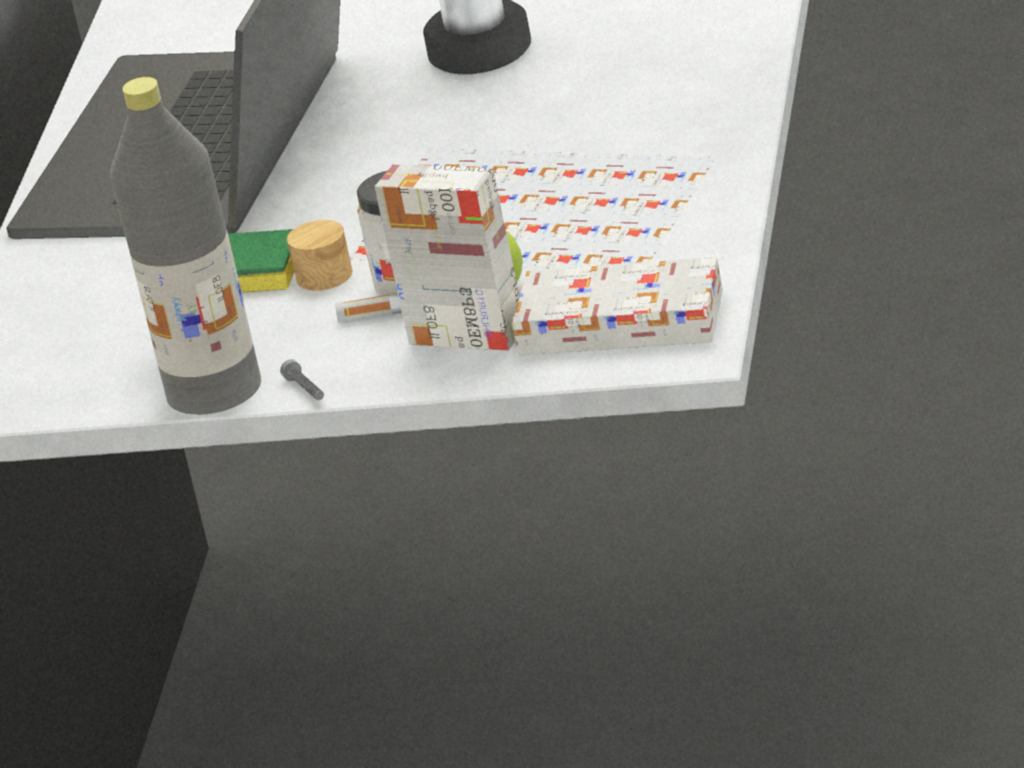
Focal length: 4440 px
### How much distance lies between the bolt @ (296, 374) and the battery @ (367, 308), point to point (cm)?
Around 12 centimeters.

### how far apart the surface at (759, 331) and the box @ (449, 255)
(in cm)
Around 150 centimeters.

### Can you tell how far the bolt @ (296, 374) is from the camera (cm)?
Around 397 centimeters.

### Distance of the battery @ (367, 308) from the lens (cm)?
Around 405 centimeters.

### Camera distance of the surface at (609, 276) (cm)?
Around 397 centimeters.

